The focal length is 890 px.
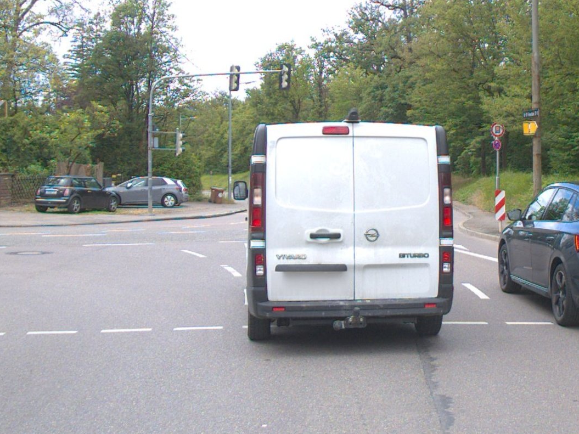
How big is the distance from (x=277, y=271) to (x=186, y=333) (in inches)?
68.3

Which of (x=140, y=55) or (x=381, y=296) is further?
(x=140, y=55)

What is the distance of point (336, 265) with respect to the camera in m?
7.42

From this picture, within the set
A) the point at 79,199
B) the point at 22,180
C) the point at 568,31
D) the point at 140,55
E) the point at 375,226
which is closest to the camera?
the point at 375,226

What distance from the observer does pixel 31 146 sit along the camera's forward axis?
41.2 metres

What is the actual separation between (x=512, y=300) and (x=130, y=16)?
48.6 meters

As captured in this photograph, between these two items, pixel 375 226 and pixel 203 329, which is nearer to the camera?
pixel 375 226

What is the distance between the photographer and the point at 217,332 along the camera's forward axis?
8.82 metres

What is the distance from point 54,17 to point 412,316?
4961 centimetres

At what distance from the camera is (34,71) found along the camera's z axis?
45556 millimetres

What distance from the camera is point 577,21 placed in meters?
30.8

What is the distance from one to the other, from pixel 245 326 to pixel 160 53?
50.5 meters

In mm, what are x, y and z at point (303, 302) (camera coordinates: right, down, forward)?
(121, 673, 7402)

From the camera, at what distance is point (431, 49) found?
57803 millimetres

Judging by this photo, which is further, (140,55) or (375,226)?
(140,55)

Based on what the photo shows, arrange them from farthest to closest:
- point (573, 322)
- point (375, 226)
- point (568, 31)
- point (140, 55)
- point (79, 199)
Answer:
1. point (140, 55)
2. point (79, 199)
3. point (568, 31)
4. point (573, 322)
5. point (375, 226)

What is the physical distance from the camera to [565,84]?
30.8 metres

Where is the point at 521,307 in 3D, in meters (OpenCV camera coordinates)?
(2.70, 1.01, 10.18)

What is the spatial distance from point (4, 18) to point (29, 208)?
643 inches

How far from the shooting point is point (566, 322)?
9176 mm

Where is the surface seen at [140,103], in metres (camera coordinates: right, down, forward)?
(-9.28, -6.79, 56.54)

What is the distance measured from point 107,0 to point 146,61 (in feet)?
25.6

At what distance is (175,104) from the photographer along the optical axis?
59109 mm
